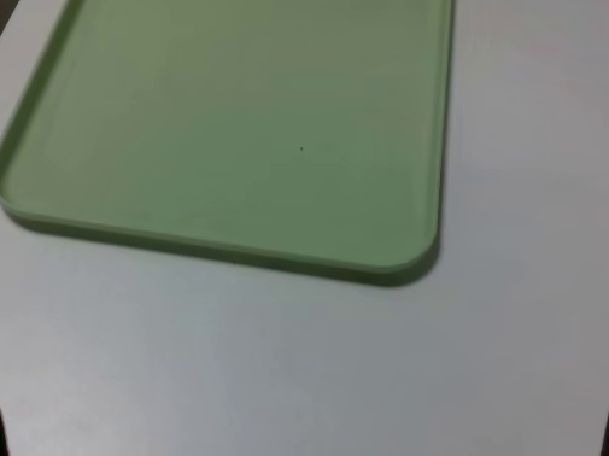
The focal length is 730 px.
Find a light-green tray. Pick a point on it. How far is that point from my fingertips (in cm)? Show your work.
Where the fingertips would meet: at (297, 445), depth ~ 12.4 cm
Light-green tray: at (247, 120), depth ~ 45.2 cm
Ahead = object depth - fingertip depth = 45.2 - 12.4 = 32.8 cm
Right of the fingertips ~ -2.2 cm
Down from the fingertips ~ -12.1 cm
Total distance = sqrt(ahead**2 + right**2 + down**2) = sqrt(32.8**2 + (-2.2)**2 + (-12.1)**2) = 35.0 cm
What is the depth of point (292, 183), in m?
0.428
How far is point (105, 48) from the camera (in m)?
0.486
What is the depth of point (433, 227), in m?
0.412
